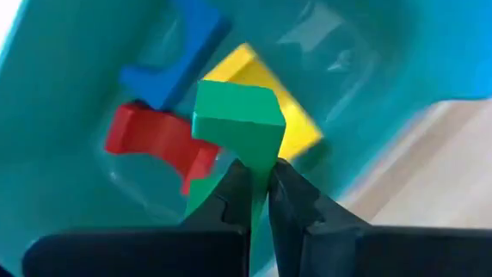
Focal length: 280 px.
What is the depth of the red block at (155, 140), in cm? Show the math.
True size: about 6.8 cm
Edges: (114, 118), (209, 170)
Size in the image = sqrt((209 - 114)^2 + (170 - 118)^2) = 108 px
Depth = focal length * true size / size in the image = 280 * 6.8 / 108 = 17.6 cm
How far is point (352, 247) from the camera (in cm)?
4.1
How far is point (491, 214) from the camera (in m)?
0.169
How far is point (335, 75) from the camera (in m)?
0.161
